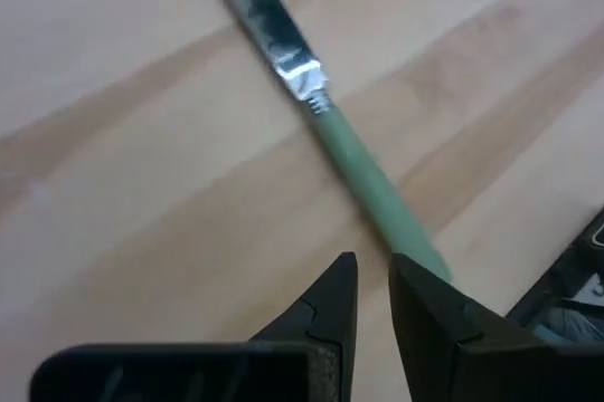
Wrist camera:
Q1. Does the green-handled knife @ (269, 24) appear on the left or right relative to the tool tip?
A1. Going by the photo, left.

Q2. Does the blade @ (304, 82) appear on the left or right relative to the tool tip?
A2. Going by the photo, left.

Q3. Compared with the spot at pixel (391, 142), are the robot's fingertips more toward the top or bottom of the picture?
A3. The robot's fingertips are nearer the bottom of the picture than the spot at pixel (391, 142).

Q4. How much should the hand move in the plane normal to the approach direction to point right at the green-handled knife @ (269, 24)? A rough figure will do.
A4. It's 39 millimetres left and 74 millimetres up.

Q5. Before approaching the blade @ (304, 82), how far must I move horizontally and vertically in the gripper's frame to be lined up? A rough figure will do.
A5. Move the gripper 25 millimetres left and 52 millimetres up.

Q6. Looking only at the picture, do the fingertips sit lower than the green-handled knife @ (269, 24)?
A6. Yes.

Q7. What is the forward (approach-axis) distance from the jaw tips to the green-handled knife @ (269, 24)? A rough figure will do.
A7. Around 61 millimetres forward.

